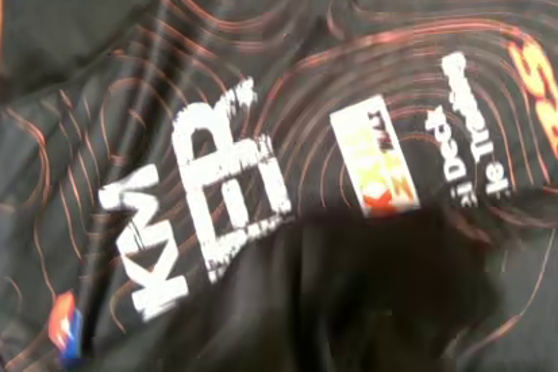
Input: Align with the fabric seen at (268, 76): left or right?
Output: My answer: left.
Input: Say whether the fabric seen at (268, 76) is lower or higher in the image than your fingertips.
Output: In the image, the fabric seen at (268, 76) appears higher than the fingertips.
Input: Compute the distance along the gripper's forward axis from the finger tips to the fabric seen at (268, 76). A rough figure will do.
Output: 14cm ahead.
